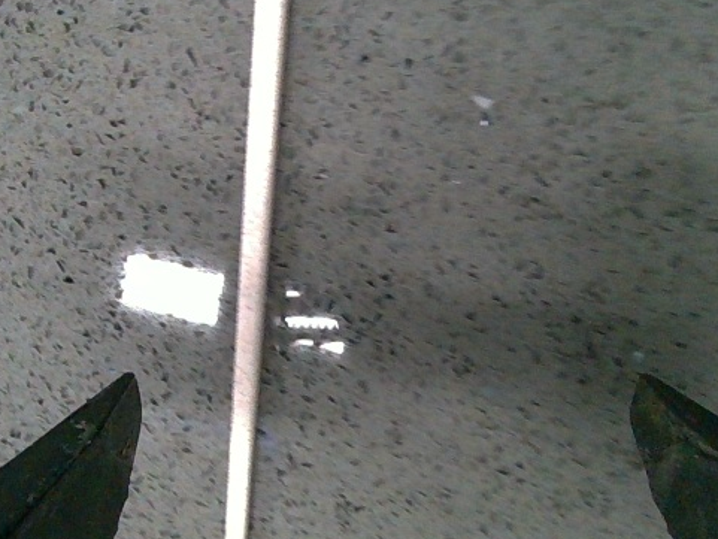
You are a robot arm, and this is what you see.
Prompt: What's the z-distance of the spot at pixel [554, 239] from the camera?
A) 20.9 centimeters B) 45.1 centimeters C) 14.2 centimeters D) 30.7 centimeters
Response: C)

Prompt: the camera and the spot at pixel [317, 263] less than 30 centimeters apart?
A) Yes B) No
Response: A)

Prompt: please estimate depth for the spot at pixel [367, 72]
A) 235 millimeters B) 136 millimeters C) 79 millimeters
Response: B)

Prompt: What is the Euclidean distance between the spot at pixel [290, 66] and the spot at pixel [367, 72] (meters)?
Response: 0.018 meters

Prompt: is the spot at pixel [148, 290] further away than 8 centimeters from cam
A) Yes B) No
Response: A)

